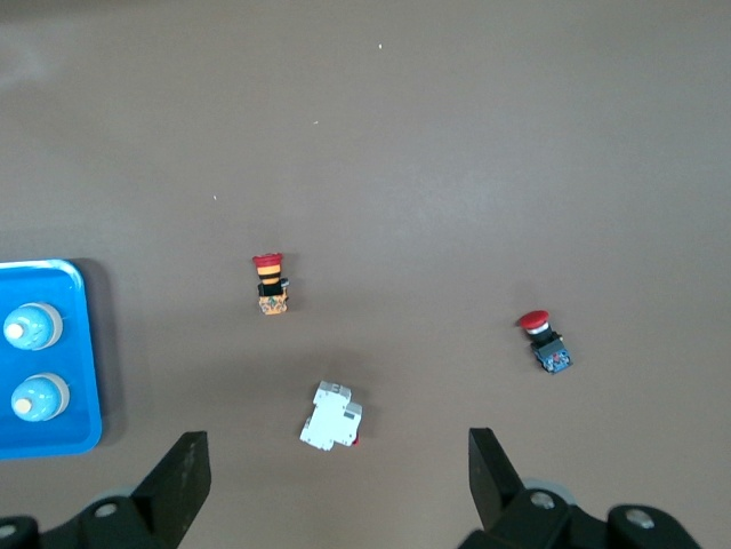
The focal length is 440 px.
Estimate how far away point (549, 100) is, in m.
0.568
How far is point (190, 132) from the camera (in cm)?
58.3
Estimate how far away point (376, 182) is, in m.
0.583
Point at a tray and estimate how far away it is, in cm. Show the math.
Location: (71, 349)
Opposite edges: (51, 260), (51, 455)
Apparent size = 455 − 260 = 195 px
True size ≈ 26.3 cm
Distance = focal length × true size / apparent size = 440 × 26.3 / 195 = 59.3 cm
